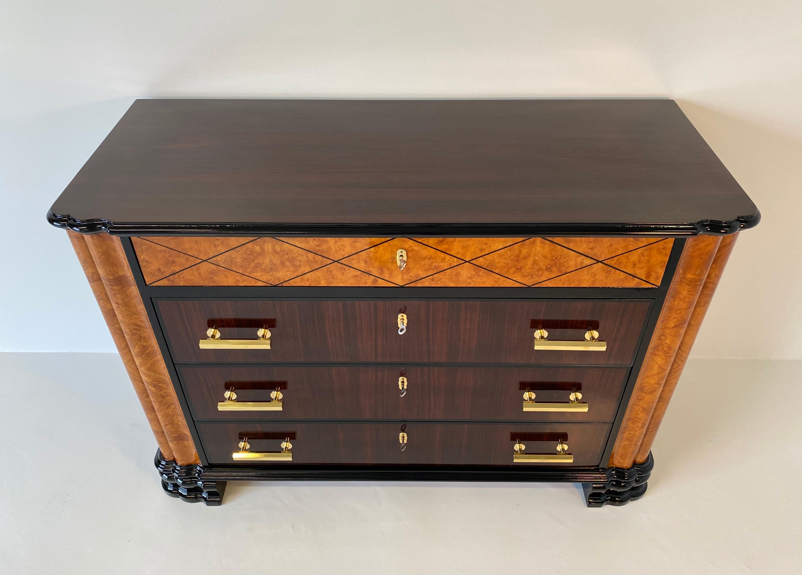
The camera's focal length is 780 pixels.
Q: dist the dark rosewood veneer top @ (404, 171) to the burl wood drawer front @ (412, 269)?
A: The burl wood drawer front @ (412, 269) lies at a distance from the dark rosewood veneer top @ (404, 171) of about 0.18 m.
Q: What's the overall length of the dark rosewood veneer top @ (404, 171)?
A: The estimate for the length of the dark rosewood veneer top @ (404, 171) is 1.16 m.
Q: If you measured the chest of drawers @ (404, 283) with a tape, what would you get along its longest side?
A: Lengthwise, the chest of drawers @ (404, 283) comes in at around 1.14 m.
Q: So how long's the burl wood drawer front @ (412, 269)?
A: Tip to tip, the burl wood drawer front @ (412, 269) measures about 0.89 m.
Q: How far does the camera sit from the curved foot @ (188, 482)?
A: The range from the camera to the curved foot @ (188, 482) is 1.73 m.
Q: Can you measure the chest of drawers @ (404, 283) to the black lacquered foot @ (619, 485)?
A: The distance of the chest of drawers @ (404, 283) from the black lacquered foot @ (619, 485) is about 0.75 m.
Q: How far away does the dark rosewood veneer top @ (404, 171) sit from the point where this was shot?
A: In camera coordinates, the dark rosewood veneer top @ (404, 171) has a depth of 1.40 m.
